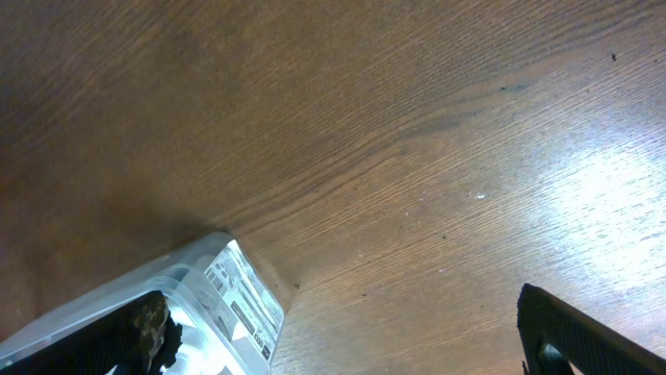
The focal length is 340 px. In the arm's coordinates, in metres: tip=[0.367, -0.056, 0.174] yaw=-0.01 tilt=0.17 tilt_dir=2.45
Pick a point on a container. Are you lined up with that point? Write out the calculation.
Container: pixel (225, 307)
Going straight down, the gripper lands at: (362, 158)
Gap right in the picture ≈ -0.094 m
Gap up in the picture ≈ -0.102 m
Picture right, in the arm's axes = (cos(yaw), sin(yaw)) = (cos(-0.01), sin(-0.01)) = (1.000, -0.010)
Picture up, in the arm's axes = (-sin(yaw), cos(yaw)) = (0.010, 1.000)
Move = gap right × picture right + gap up × picture up = -0.094 × (1.000, -0.010) + (-0.102) × (0.010, 1.000) = (-0.095, -0.101) m
Goal = tip + move = (0.367, -0.056) + (-0.095, -0.101) = (0.272, -0.157) m
Length of the move = √((-0.095)² + (-0.101)²) = 0.139 m
Lined up (within 0.02 m)? 0.139 ≥ 0.02, so no
